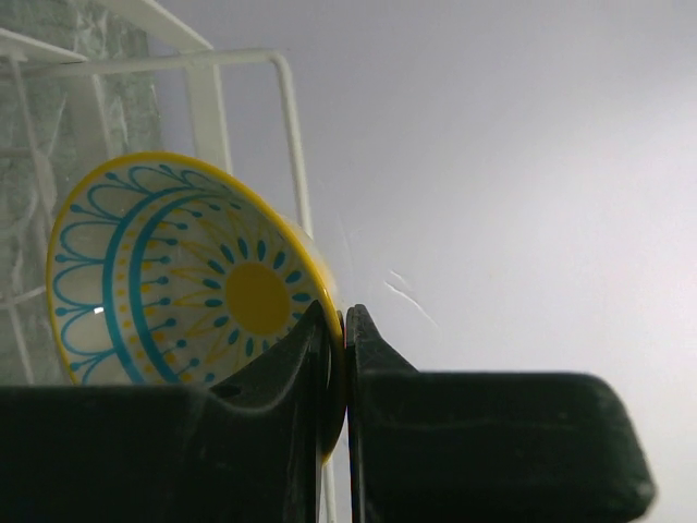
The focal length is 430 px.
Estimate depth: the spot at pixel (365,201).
It's roughly 419 millimeters from the lens.
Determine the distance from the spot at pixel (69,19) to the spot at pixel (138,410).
Close to 309 millimeters.
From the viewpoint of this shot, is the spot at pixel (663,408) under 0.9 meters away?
yes
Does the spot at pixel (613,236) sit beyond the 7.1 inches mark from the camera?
yes
